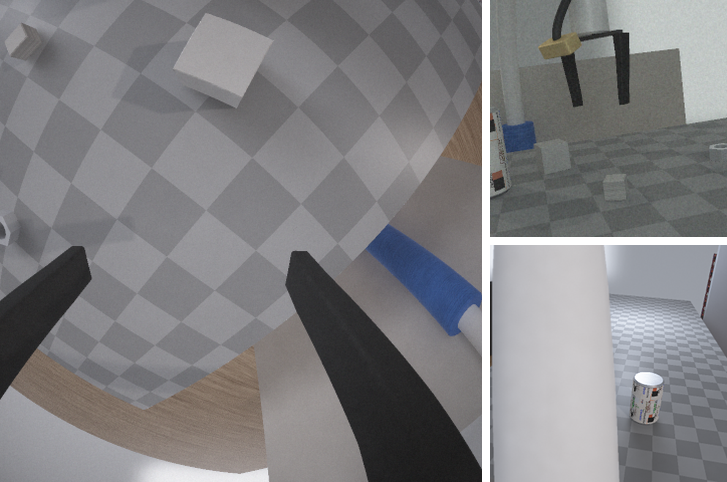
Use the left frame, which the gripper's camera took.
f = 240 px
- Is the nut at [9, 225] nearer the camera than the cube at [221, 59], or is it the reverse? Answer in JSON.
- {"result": "cube"}
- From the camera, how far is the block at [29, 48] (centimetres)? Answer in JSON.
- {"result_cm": 8.9}
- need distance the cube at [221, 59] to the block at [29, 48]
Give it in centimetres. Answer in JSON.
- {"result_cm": 17.4}
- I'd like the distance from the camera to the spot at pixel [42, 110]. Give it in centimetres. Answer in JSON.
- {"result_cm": 12.3}
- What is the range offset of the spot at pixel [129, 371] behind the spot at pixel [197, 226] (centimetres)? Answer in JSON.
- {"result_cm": 7.2}
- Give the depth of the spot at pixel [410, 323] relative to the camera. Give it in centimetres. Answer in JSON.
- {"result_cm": 37.7}
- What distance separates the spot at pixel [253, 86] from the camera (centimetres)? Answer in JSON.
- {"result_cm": 14.0}
